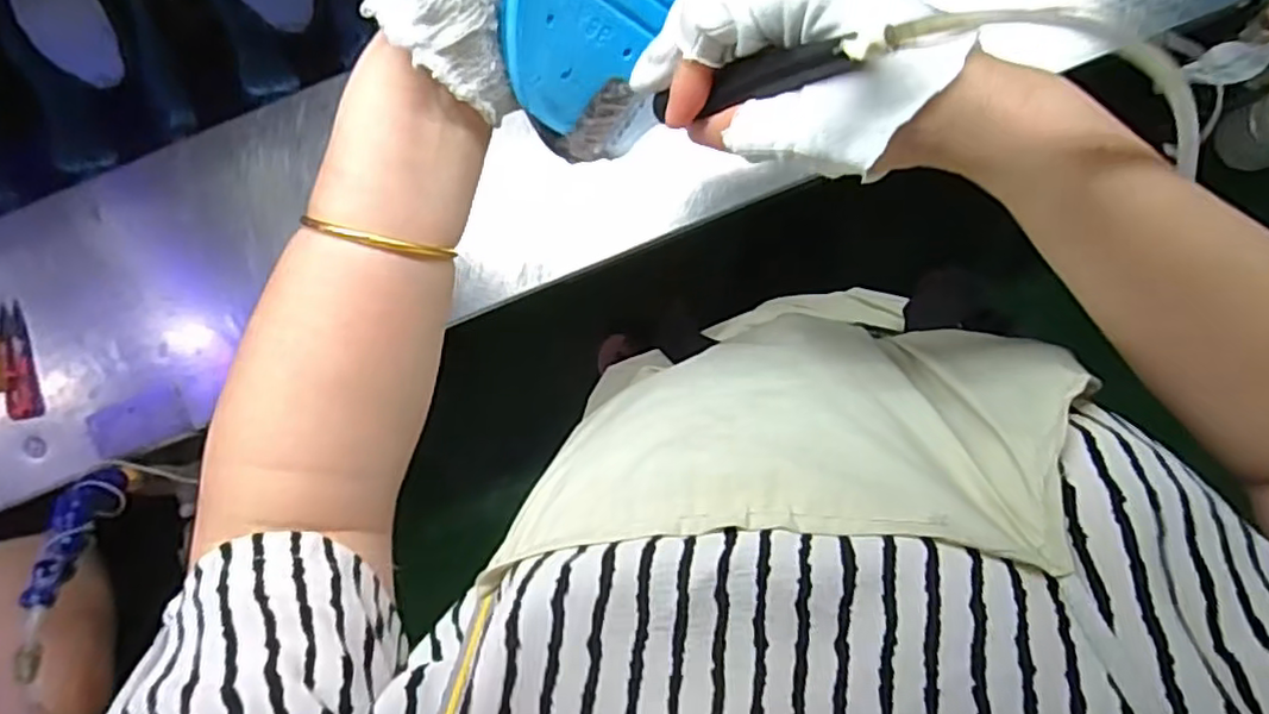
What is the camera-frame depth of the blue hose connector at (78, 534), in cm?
57.9
